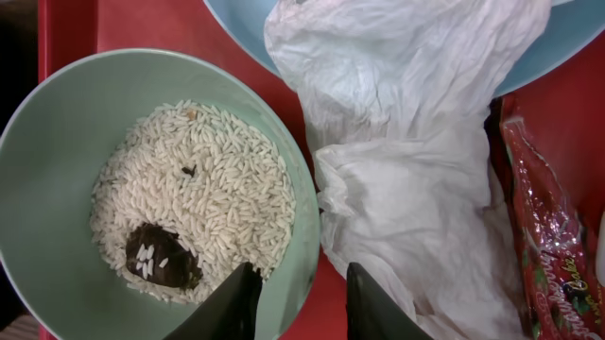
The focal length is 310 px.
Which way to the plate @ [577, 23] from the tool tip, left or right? right
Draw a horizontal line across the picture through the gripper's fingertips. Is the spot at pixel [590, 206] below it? no
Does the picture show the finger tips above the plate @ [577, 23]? no
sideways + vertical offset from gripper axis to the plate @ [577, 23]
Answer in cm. 11 right, then 7 up
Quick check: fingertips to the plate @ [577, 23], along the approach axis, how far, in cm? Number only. 6
